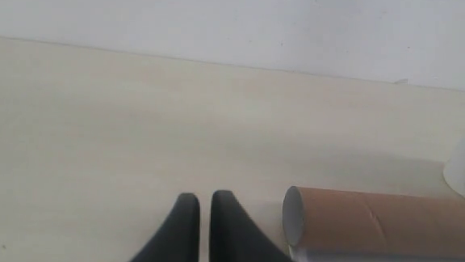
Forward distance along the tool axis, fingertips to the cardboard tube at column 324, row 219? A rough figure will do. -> 18 cm or so.
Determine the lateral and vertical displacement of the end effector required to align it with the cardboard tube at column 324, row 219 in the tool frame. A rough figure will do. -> You'd move 9 cm to the right and 11 cm down.
